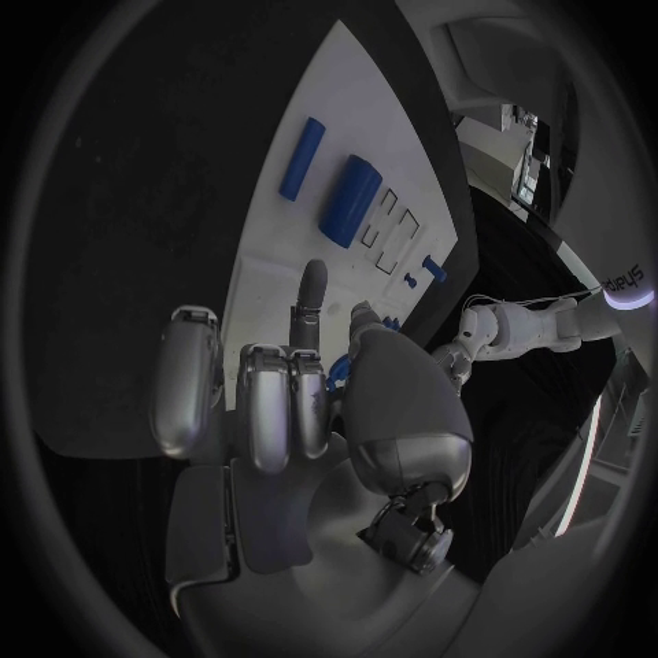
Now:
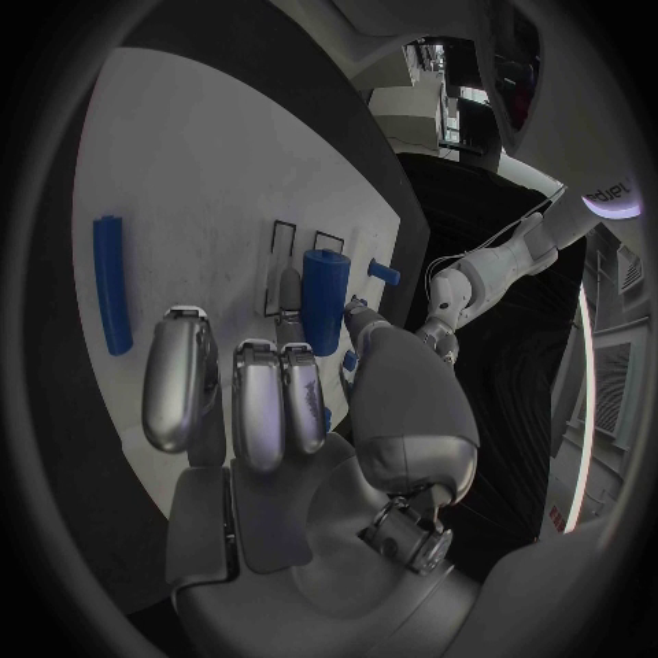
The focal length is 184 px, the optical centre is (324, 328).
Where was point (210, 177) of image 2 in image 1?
[364, 141]
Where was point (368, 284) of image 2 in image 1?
[420, 273]
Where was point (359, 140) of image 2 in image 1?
[446, 164]
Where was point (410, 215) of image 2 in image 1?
[467, 242]
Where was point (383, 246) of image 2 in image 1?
[439, 250]
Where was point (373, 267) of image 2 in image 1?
[427, 262]
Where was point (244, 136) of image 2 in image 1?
[386, 129]
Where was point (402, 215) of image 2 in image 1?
[460, 237]
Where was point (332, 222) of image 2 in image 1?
[413, 210]
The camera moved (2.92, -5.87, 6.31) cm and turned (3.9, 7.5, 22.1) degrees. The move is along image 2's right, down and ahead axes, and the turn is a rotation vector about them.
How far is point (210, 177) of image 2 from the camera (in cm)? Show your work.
Same point in image 1: (364, 141)
Lens distortion: too large to triangulate
Estimated depth ≈ 7.7 cm
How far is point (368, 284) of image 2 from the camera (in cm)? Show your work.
Same point in image 1: (420, 273)
Lens distortion: too large to triangulate
Estimated depth ≈ 26.3 cm
